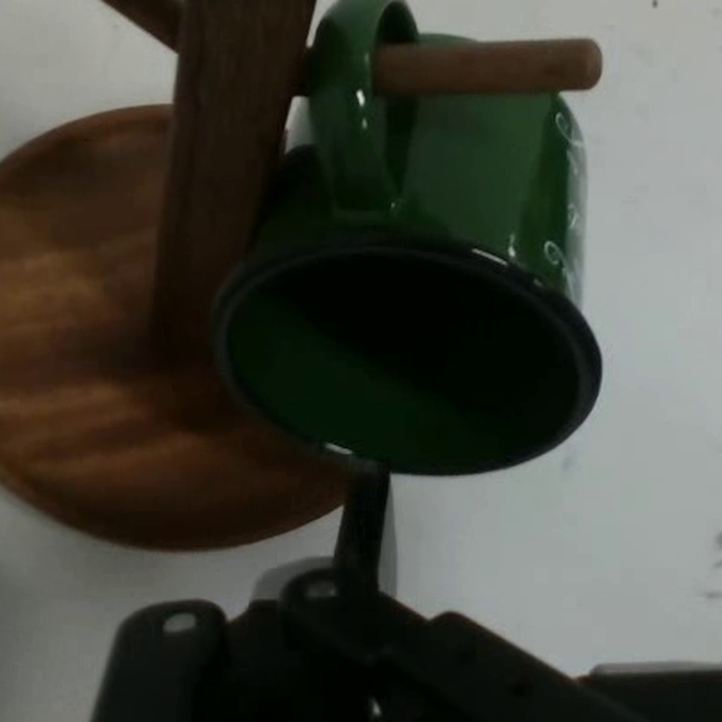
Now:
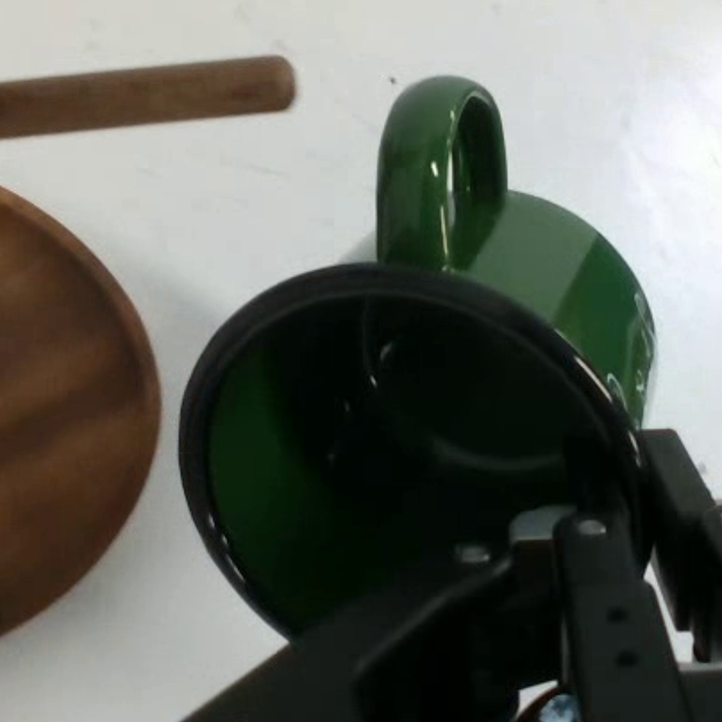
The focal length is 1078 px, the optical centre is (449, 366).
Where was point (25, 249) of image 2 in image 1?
hidden
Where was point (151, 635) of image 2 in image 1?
[467, 489]
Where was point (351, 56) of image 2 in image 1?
out of view
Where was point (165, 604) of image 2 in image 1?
hidden
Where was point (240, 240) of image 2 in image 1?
hidden
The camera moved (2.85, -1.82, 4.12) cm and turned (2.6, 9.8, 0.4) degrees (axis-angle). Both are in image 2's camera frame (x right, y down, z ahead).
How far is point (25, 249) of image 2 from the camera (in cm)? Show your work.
Match in image 1: hidden, so can't triangulate
Depth ≈ 31.1 cm
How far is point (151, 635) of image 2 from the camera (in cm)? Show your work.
Match in image 1: (467, 489)
Lens distortion: small
With the camera's turn undone = (467, 489) rotated by (-2.6, -9.8, -0.4) degrees = (282, 541)
Shift in x = 282 - 151 = 131 px
Pixels from centre = 282 - 449 = -167 px
Depth = (focal length × move right - pixels from centre × move ahead) / shift = (1078 × 2.85 - (-167) × 4.12) / 131 = (3072.3 - (-688.04)) / 131 = 3760.34 / 131 = 28.7 cm
